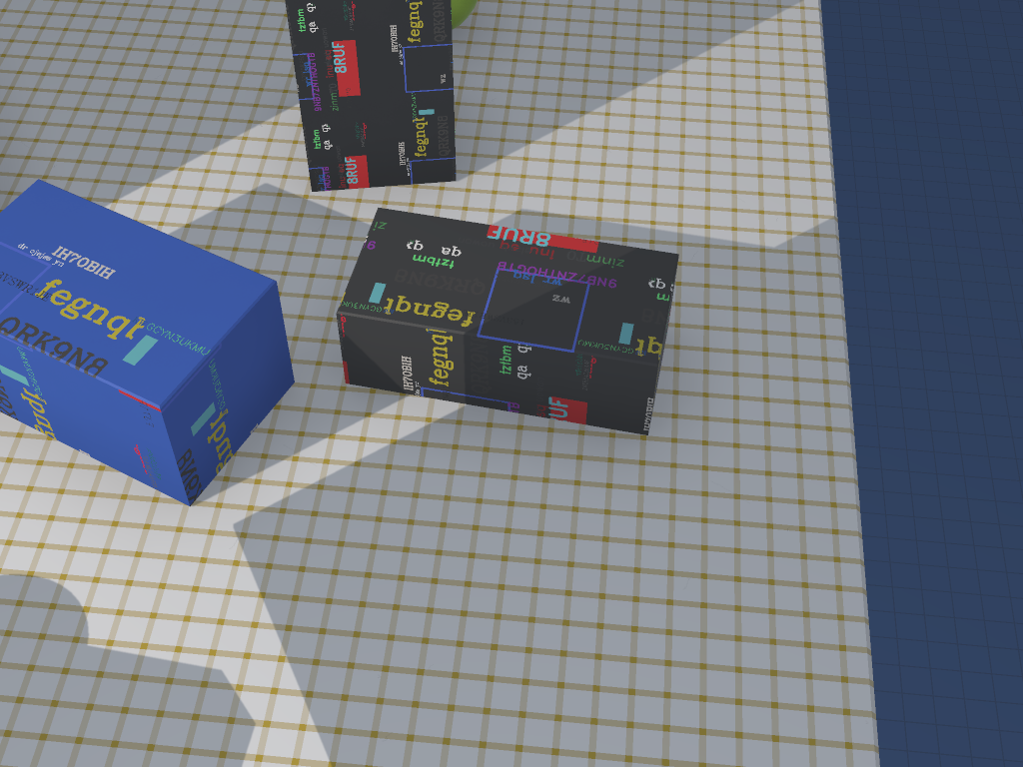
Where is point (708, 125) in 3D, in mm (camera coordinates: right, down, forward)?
(103, -135, 710)

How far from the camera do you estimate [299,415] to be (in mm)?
586

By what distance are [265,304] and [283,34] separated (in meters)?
0.266

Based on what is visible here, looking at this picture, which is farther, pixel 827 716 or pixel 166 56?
pixel 166 56

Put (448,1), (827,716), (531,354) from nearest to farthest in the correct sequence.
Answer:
1. (827,716)
2. (531,354)
3. (448,1)

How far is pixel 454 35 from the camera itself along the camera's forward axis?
75.6cm

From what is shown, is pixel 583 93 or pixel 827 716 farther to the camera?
pixel 583 93

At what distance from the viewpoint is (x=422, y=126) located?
0.650 meters

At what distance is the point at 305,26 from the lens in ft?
1.966

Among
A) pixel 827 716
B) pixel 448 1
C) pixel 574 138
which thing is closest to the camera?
pixel 827 716

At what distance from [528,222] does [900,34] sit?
137.1 centimetres

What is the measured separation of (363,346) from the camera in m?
0.574

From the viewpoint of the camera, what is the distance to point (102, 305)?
537 millimetres

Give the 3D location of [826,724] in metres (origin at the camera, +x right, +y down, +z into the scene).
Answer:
(0.115, 0.125, 0.498)

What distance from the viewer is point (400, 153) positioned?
66.2cm

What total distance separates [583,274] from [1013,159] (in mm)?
1299

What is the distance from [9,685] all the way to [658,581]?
0.815 feet

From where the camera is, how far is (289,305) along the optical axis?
627mm

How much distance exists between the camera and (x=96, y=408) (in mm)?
533

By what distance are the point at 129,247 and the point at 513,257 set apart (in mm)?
159

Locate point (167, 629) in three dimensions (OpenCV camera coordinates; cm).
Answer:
(-13.1, 9.4, 52.0)

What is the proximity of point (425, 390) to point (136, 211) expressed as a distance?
0.186 meters
